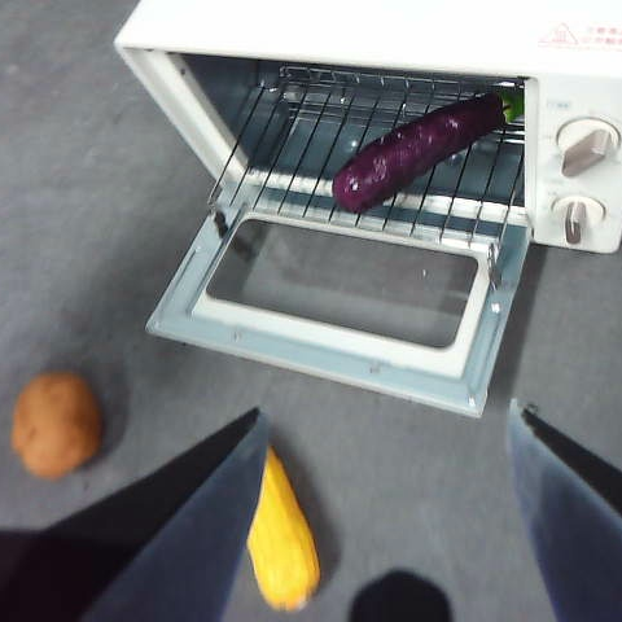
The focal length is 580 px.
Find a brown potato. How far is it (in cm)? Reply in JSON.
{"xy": [56, 425], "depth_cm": 45.8}
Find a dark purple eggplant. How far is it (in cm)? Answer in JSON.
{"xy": [417, 150], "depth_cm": 42.6}
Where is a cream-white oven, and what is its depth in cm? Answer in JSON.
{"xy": [423, 29], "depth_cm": 35.0}
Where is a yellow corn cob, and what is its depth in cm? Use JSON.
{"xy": [284, 544], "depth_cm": 39.8}
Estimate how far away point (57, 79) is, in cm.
73.2
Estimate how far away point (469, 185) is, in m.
0.485
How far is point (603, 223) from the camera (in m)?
0.426
